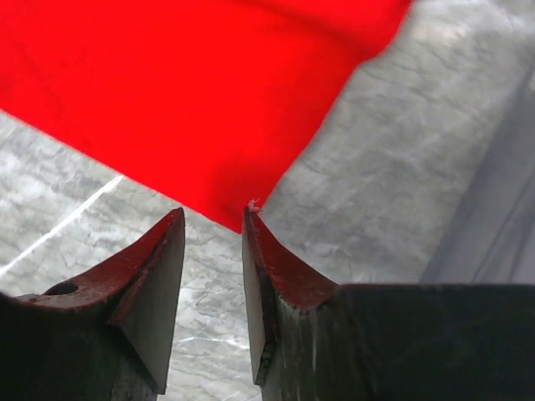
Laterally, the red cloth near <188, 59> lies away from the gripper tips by 1.1 centimetres to the left.
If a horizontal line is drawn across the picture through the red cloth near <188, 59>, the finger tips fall below it.
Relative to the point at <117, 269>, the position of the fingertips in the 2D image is higher.
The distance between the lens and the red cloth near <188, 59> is 16.5 centimetres.
